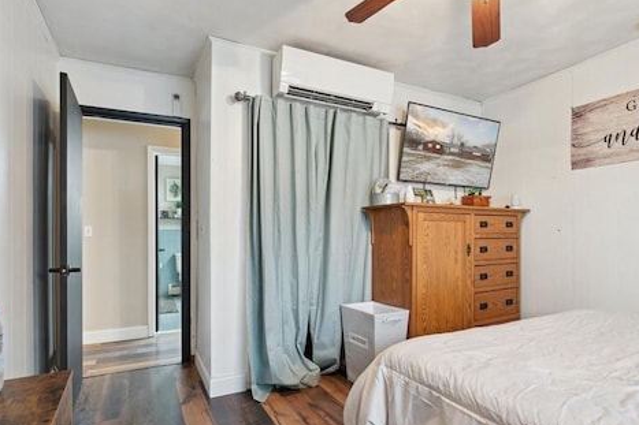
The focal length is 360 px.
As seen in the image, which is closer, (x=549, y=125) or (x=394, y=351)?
(x=394, y=351)

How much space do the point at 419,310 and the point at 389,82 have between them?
1.78 meters

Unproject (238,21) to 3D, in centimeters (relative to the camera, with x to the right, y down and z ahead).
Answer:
(-50, -117, 231)

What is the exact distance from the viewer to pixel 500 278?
304 centimetres

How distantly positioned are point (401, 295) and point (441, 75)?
1.87 m

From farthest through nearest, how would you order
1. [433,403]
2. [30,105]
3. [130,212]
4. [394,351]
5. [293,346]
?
[130,212]
[293,346]
[30,105]
[394,351]
[433,403]

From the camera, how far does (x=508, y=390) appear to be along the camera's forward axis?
40.0 inches

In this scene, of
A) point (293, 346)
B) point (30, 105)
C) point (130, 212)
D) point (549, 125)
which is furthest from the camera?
point (130, 212)

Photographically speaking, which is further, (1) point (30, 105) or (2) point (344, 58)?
(2) point (344, 58)

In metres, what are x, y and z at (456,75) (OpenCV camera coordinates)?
(1.15, -1.13, 3.08)

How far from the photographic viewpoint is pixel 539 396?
0.96 metres

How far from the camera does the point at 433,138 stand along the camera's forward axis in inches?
125

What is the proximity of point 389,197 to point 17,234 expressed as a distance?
229cm

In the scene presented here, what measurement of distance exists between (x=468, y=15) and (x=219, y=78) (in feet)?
5.30

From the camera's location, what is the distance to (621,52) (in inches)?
103

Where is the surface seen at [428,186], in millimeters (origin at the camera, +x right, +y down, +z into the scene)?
(1025, -228, 3344)

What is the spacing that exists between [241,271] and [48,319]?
48.2 inches

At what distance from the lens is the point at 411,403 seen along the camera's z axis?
4.09ft

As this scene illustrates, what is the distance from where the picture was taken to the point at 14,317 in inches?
64.9

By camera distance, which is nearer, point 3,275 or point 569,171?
point 3,275

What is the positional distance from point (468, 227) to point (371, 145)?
3.37ft

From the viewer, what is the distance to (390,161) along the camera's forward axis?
10.5 ft

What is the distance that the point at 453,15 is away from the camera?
224cm
